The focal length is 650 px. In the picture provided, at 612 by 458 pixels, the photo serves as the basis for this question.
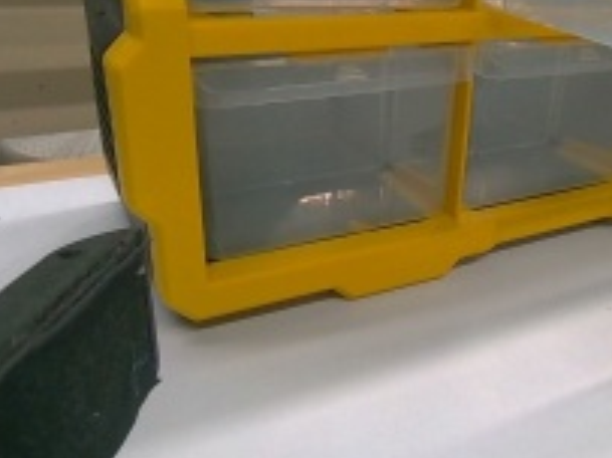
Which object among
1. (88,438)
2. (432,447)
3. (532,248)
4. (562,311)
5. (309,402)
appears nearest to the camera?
(88,438)

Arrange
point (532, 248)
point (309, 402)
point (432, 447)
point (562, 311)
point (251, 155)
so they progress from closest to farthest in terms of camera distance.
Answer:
point (432, 447) → point (309, 402) → point (251, 155) → point (562, 311) → point (532, 248)

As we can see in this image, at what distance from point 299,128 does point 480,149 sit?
0.307ft

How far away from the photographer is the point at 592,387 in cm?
23.2

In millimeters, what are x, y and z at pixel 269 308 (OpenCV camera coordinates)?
(-14, 34, 282)

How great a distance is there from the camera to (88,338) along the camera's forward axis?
0.08 m

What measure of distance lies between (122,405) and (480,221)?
9.35 inches

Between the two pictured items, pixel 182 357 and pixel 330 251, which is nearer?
pixel 182 357

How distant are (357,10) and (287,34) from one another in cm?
3.2

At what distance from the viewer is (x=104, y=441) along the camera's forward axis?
0.09m

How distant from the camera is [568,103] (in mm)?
309

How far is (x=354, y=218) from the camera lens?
28.6cm

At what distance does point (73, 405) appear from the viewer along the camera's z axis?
0.08 meters

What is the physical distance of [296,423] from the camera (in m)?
0.22

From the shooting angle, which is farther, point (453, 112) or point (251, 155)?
point (453, 112)

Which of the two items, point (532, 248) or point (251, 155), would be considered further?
point (532, 248)

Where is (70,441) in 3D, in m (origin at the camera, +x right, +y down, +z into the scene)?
(-0.027, 0.025, 0.080)

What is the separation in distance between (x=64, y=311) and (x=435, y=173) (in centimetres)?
23.3

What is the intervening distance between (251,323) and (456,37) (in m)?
0.14

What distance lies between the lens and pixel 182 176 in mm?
230

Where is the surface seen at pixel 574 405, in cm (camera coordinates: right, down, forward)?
(9.6, 6.3, 22.4)

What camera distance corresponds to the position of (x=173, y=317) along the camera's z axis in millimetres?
277

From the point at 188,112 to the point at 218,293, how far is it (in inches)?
2.85
